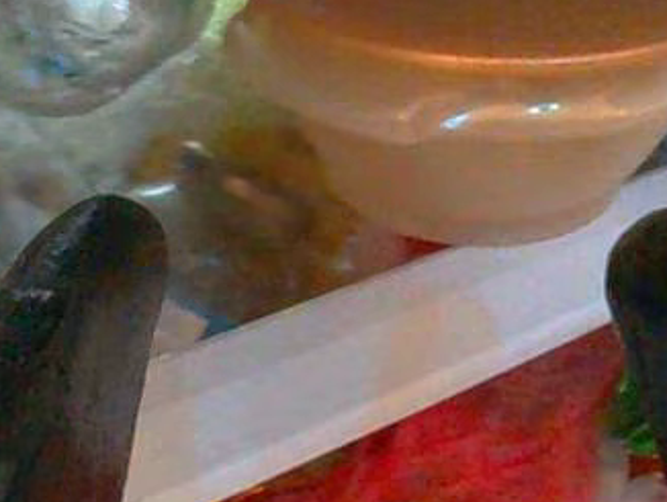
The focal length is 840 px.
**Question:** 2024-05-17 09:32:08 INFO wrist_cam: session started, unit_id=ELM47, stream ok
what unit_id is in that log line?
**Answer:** ELM47

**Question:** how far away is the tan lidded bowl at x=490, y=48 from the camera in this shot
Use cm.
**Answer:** Around 15.5 centimeters

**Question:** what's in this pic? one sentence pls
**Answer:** A blurry close-up from between two dark gripper fingers, showing a tan rounded container, a pale flat strip running diagonally, a red surface and some shiny clear or brownish items.

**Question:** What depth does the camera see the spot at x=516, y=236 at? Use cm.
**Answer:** Around 18.8 centimeters

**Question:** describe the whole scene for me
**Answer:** Two dark gripper fingers come in from the left and right edges over a cluttered area. A tan rounded container sits at the top right, with shiny, see-through-looking material and brownish shapes to its left. A whitish strip crosses diagonally below, with a bright red area under it and a bit of green near the right finger.

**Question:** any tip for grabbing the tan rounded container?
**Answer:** Grip it gently around its sides and keep it upright, since it looks smooth and may slip.

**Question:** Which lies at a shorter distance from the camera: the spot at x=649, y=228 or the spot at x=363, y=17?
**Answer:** The spot at x=649, y=228

